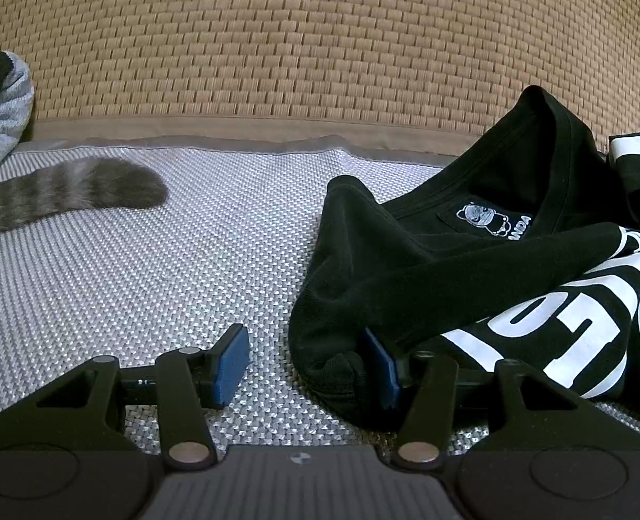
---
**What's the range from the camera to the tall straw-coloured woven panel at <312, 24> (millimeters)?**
Depth: 323 mm.

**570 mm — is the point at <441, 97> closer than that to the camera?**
yes

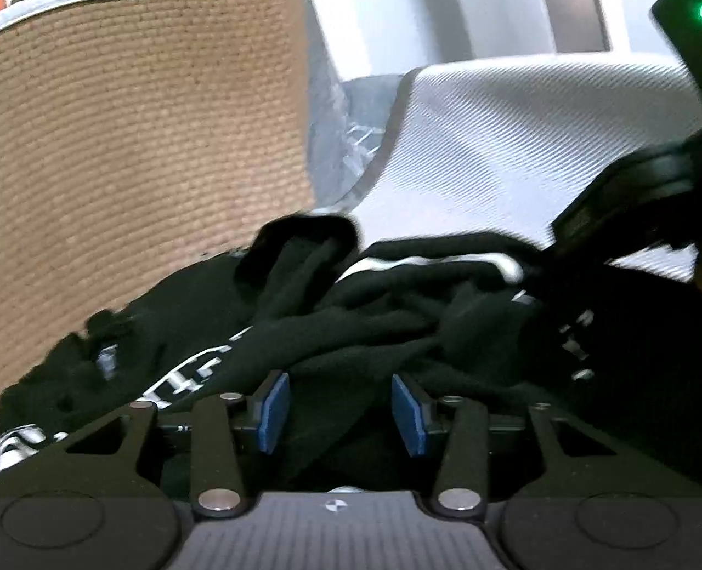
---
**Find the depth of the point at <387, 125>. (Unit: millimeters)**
The point at <387, 125> sits about 518 mm away.

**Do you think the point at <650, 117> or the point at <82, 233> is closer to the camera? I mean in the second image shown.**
The point at <650, 117>, it seems.

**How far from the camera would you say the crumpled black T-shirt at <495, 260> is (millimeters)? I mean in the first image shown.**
Depth: 131 mm.

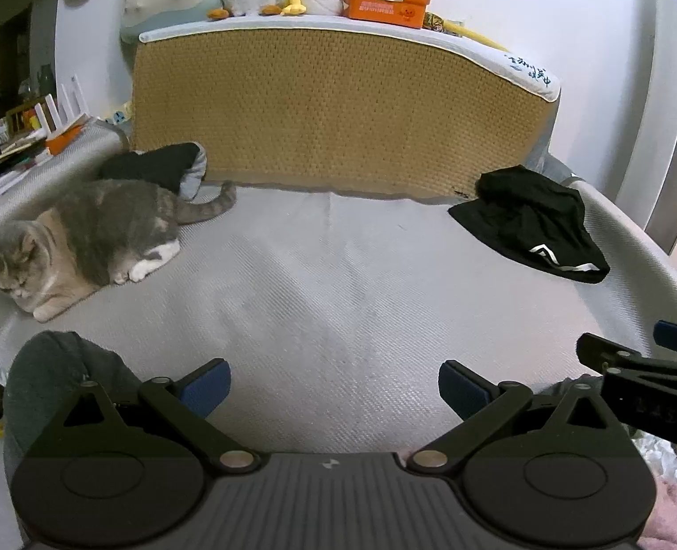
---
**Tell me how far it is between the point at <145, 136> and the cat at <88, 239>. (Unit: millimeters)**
496 mm or so.

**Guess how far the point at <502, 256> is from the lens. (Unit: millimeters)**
It's roughly 648 mm from the lens.

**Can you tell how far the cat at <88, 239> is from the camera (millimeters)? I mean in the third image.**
Roughly 406 mm from the viewpoint.

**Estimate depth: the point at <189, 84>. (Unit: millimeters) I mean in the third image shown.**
I'd say 676 mm.

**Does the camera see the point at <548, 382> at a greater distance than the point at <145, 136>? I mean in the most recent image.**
no

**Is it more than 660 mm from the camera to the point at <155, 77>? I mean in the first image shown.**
no

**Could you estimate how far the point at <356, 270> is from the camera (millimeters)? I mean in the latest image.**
I'd estimate 575 mm.

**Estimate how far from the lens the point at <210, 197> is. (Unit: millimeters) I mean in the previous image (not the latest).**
It's roughly 430 mm from the lens.

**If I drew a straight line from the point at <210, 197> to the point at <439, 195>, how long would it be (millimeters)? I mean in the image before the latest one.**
Looks like 256 mm.

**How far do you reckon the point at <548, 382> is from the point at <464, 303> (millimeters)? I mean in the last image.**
Somewhere around 205 mm.

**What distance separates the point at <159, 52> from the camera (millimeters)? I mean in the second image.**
The camera is 353 mm from the point at <159, 52>.

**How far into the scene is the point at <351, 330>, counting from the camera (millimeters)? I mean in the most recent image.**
It's about 466 mm away.

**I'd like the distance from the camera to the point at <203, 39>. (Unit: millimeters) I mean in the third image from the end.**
Roughly 321 mm from the viewpoint.

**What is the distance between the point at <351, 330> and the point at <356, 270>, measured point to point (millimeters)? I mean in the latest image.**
Estimated: 142 mm.

